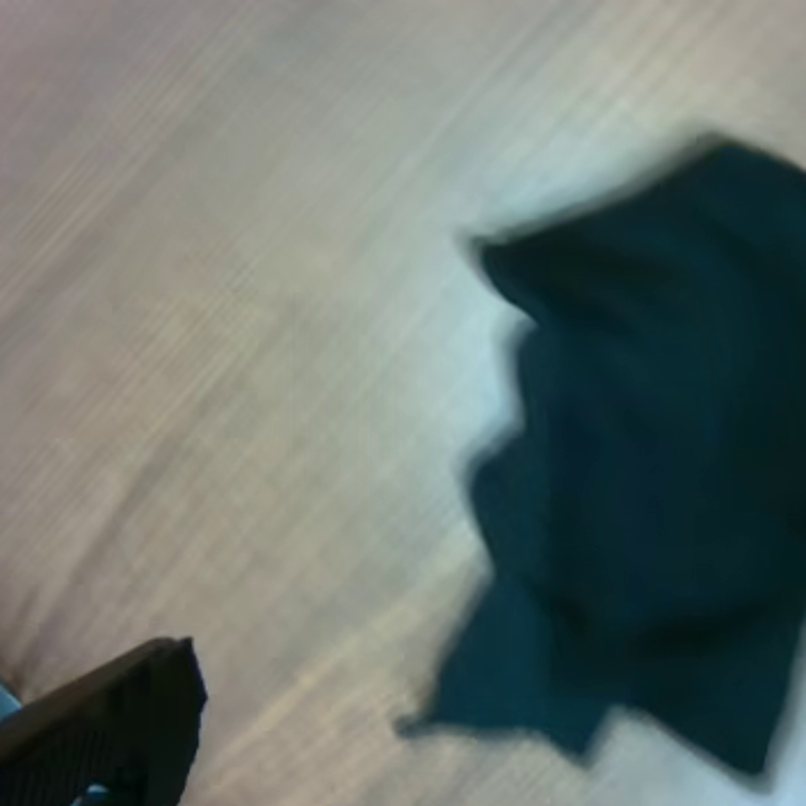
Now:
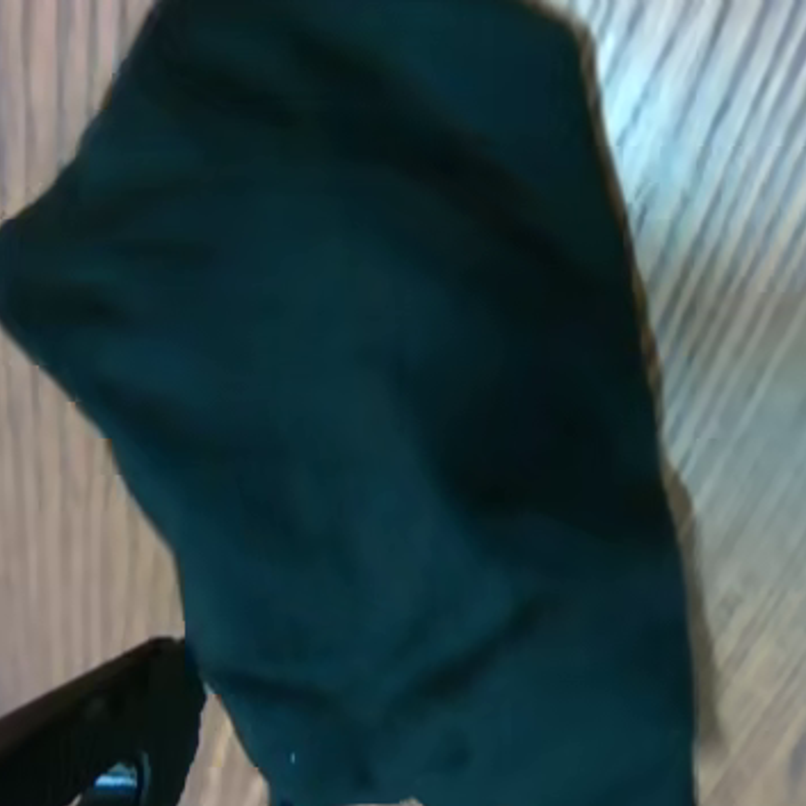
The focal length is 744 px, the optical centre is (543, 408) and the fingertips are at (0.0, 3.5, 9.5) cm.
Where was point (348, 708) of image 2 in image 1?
[592, 635]
